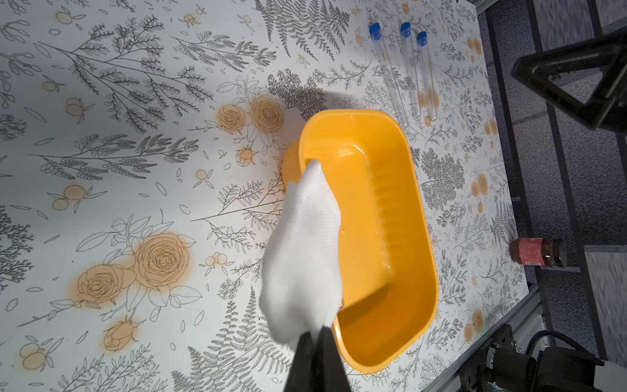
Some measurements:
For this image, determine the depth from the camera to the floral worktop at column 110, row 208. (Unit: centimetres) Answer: 19.5cm or so.
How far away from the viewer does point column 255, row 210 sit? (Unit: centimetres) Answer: I'd estimate 25.9cm.
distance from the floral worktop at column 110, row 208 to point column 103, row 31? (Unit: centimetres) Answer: Straight line: 14.0cm.
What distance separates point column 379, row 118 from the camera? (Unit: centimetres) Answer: Looks like 29.1cm.
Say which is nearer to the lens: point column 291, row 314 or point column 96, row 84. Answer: Point column 291, row 314, by the look of it.
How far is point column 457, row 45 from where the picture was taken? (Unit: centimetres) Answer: 56.8cm.
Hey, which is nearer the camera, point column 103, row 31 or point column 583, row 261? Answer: Point column 103, row 31 is in front.
